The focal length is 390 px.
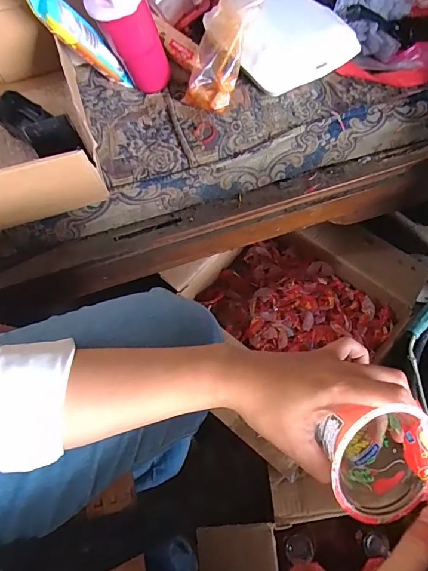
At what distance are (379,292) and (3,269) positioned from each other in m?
0.62

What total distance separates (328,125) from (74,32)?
0.35 meters

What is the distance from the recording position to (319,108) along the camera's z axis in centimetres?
55.8

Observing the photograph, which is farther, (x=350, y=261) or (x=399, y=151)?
(x=350, y=261)

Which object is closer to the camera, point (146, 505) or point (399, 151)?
point (399, 151)

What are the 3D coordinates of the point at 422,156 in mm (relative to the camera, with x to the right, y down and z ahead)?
(327, -202, 577)

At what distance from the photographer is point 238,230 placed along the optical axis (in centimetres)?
59.0

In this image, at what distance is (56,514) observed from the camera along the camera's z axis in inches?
13.33

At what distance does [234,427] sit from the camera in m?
0.61

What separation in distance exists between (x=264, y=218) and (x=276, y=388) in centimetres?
37.5

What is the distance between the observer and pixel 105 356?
29.4 cm

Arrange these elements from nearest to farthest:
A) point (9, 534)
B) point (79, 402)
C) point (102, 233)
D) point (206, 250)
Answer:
1. point (79, 402)
2. point (9, 534)
3. point (102, 233)
4. point (206, 250)

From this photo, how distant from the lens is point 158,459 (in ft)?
1.82

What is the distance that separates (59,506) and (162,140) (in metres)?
0.45

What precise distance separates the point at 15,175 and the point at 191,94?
0.901 feet

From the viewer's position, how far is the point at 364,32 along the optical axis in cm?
58.1

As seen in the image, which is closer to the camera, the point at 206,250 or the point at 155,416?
the point at 155,416

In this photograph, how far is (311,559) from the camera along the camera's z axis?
536 millimetres

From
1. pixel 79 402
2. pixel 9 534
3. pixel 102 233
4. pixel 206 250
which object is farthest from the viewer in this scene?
pixel 206 250

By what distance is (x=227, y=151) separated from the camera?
0.54 m

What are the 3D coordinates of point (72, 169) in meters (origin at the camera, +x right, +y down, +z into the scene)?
(-0.154, -0.128, 0.440)

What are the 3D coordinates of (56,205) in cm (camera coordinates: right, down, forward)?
(-19.0, -9.9, 49.1)

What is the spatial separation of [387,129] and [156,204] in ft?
1.19
